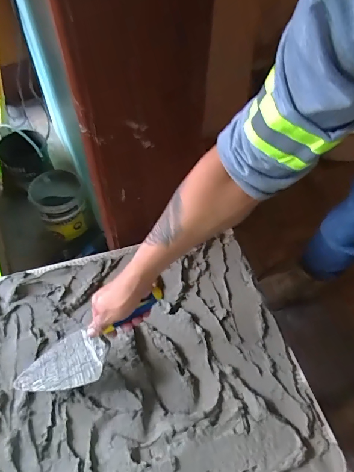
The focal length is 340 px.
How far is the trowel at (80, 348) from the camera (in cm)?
59.5
